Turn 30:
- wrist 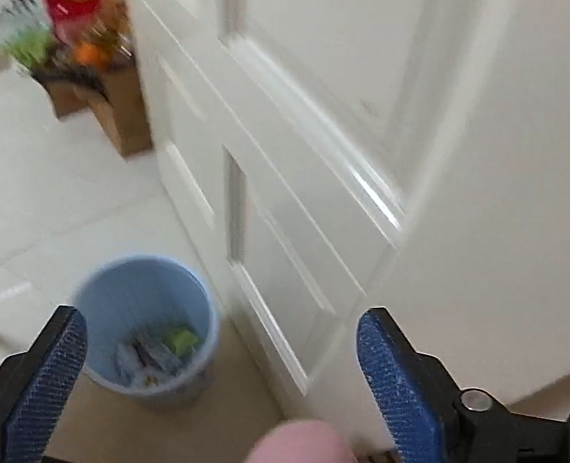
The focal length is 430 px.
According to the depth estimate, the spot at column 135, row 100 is 0.960 m from the camera.
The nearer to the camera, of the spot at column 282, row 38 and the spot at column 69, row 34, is the spot at column 282, row 38.
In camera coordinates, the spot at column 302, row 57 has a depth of 0.278 m.
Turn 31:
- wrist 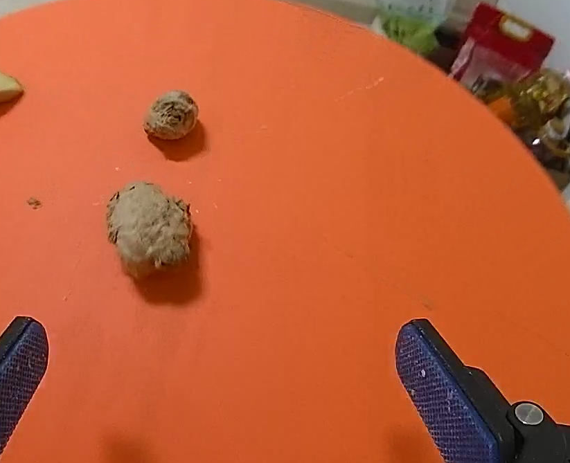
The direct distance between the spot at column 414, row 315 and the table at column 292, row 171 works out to 0.084 m.
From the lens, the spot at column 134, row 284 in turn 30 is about 0.724 m away.
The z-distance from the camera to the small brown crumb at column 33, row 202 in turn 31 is 0.169 m.
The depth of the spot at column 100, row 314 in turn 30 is 0.715 m.
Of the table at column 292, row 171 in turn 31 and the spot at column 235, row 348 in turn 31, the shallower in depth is the spot at column 235, row 348 in turn 31.
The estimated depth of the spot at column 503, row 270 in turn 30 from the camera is 0.187 m.
